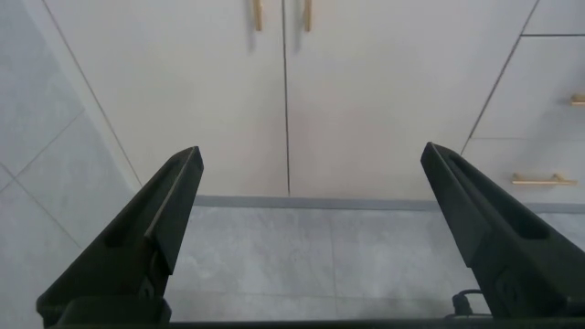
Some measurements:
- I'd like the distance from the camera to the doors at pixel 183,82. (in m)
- 0.600 meters
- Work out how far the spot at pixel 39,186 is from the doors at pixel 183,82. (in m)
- 0.326 meters
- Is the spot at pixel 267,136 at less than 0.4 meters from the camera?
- no
